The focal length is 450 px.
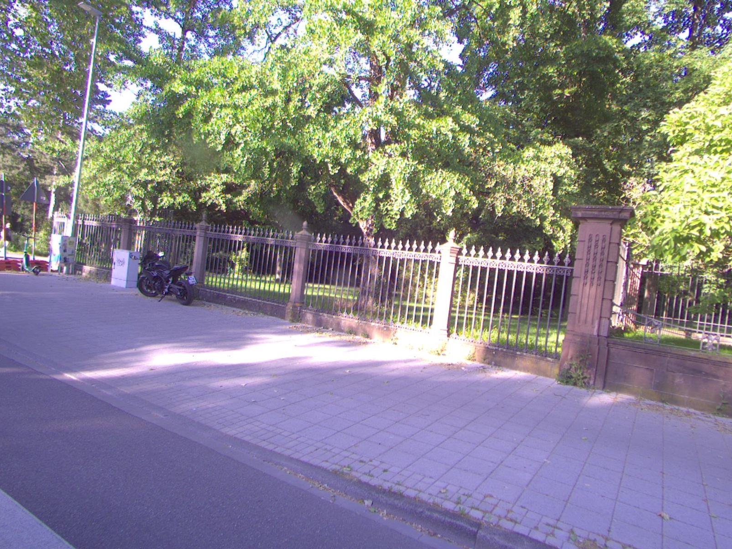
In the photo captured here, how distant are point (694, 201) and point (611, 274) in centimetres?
170

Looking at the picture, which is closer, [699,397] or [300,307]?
[699,397]

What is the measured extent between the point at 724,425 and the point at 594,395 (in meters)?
1.53

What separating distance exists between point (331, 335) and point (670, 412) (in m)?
5.93

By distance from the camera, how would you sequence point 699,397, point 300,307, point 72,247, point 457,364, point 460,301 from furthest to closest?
point 72,247
point 300,307
point 460,301
point 457,364
point 699,397

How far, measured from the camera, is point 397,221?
9.76 m

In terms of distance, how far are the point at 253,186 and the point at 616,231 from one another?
42.8ft

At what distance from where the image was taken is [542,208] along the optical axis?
10.1 metres

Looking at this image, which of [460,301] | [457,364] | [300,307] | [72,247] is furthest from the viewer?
[72,247]

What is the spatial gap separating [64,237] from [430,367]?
46.6ft

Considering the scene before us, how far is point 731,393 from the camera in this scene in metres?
5.80

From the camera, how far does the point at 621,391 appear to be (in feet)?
21.5

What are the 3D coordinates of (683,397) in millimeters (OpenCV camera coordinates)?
(4533, 1692, 6118)

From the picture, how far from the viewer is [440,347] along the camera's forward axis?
8.17 meters

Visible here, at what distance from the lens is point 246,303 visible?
37.1 ft

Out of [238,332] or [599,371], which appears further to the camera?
[238,332]

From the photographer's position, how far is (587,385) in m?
6.68

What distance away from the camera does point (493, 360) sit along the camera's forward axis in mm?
7708

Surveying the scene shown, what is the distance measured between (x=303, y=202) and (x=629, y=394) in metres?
23.4

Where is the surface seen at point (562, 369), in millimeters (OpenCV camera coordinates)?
(3141, 1459, 6967)

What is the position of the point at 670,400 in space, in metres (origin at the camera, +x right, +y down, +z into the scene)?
(4.40, 1.74, 6.19)

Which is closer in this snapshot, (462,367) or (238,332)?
(462,367)

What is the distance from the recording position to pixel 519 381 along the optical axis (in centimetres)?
673
